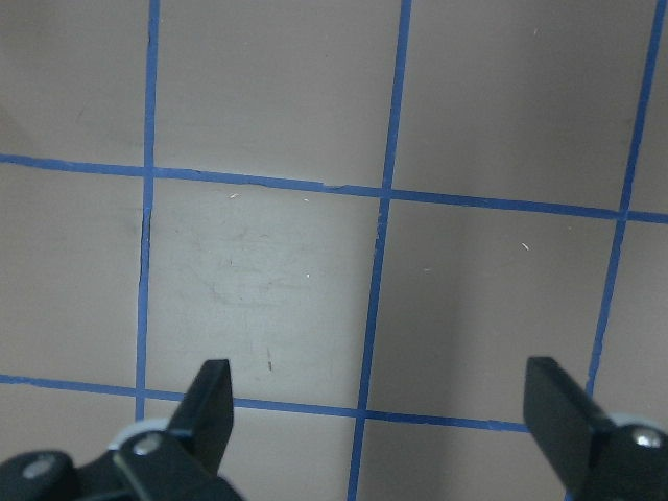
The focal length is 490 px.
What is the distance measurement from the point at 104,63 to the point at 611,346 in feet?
1.930

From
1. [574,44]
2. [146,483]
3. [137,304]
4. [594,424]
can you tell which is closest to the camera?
[146,483]

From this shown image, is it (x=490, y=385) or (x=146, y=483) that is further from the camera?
(x=490, y=385)

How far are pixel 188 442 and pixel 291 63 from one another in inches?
16.79

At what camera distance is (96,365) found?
52.3 cm

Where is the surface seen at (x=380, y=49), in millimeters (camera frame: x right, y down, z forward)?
(36, -192, 470)

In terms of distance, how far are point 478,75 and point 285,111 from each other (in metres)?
0.190

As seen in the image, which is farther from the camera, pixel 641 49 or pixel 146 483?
pixel 641 49

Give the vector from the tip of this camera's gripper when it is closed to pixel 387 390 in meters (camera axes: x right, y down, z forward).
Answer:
(0.037, 0.114, 0.364)

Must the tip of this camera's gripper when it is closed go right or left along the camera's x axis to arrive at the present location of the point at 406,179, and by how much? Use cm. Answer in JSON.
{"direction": "right", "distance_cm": 5.2}

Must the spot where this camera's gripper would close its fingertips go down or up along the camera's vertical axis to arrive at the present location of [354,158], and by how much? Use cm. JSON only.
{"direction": "up", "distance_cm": 12.9}

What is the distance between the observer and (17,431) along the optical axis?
0.535 metres

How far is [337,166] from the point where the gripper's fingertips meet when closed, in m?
0.350

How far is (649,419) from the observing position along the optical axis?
0.526 meters

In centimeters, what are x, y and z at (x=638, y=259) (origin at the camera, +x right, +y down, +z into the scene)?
(30.2, 1.1, 49.9)

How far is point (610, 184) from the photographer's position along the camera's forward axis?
19.17 inches

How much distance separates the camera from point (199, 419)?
11.4 centimetres

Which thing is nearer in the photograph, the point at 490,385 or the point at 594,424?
the point at 594,424

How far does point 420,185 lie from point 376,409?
24.4 cm

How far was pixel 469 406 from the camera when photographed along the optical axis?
0.525 meters

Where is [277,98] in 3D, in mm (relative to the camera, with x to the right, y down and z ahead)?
(-64, -147, 478)

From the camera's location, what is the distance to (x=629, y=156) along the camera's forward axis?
1.583 feet

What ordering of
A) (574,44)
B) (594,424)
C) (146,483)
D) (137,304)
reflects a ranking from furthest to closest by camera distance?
(137,304) → (574,44) → (594,424) → (146,483)

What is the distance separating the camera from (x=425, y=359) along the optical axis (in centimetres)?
51.7

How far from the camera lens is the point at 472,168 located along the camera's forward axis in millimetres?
486

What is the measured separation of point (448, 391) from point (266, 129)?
0.332 meters

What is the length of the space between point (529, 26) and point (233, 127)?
11.87 inches
